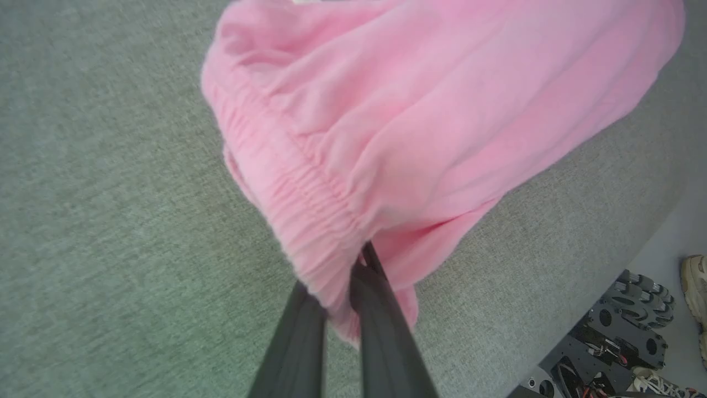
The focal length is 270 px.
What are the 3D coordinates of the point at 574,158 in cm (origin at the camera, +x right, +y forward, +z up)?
(14.0, 16.7, 2.2)

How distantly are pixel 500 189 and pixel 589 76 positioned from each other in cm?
9.0

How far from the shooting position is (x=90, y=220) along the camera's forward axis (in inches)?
4.10

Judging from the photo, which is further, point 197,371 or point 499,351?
point 499,351

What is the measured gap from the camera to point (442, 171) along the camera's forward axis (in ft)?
0.405

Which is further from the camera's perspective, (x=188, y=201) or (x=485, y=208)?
(x=485, y=208)

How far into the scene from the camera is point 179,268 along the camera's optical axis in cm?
10.8

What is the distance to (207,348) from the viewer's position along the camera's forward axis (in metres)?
0.107

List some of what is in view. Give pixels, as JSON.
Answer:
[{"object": "pale shoe", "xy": [693, 288]}]

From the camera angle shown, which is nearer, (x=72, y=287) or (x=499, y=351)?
(x=72, y=287)

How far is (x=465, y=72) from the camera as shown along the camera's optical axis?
0.430ft

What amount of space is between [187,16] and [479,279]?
0.197 m

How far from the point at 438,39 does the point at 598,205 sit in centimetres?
14.5

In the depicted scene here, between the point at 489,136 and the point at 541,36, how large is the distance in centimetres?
6.7

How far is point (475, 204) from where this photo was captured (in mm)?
134

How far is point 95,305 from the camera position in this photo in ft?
0.329

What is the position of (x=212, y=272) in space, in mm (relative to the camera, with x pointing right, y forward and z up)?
(-57, 111, -33)

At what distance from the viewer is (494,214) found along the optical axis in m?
0.146
